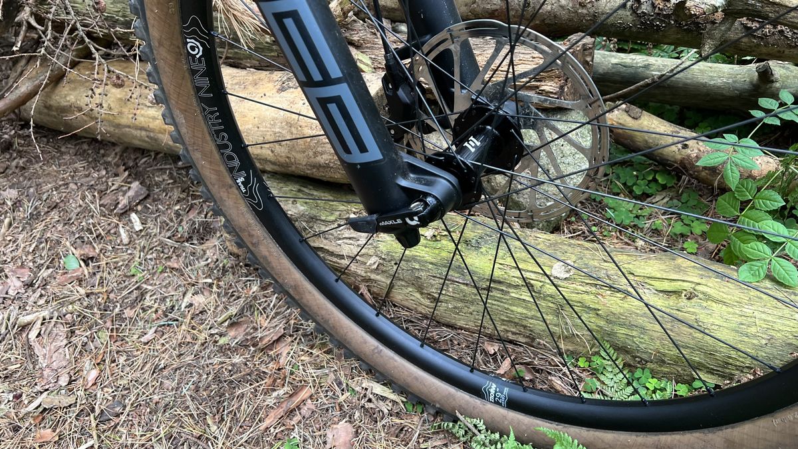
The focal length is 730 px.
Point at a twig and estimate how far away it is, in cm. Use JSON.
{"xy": [645, 82], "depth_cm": 74.8}
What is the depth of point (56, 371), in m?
0.709
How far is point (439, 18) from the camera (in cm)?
58.8
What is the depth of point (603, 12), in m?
0.807
